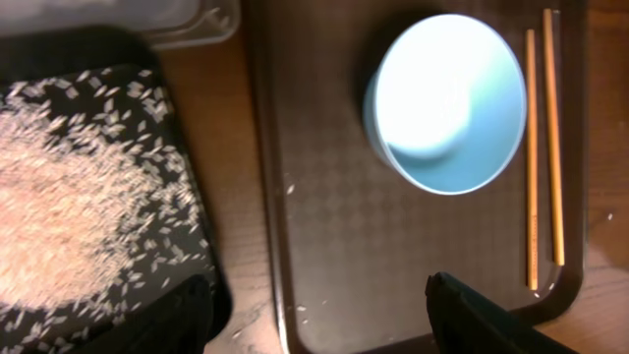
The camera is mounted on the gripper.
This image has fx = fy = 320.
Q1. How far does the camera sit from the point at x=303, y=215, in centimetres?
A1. Close to 24.1 cm.

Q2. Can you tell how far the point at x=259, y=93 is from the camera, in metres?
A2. Estimated at 0.225 m.

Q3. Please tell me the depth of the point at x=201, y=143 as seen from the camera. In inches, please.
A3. Close to 8.6 in.

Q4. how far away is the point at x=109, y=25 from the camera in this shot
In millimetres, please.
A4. That's 161 mm.

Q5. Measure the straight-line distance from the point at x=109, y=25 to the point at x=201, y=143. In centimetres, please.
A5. It comes to 8.4 cm.

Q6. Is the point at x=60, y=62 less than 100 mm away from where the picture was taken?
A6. no

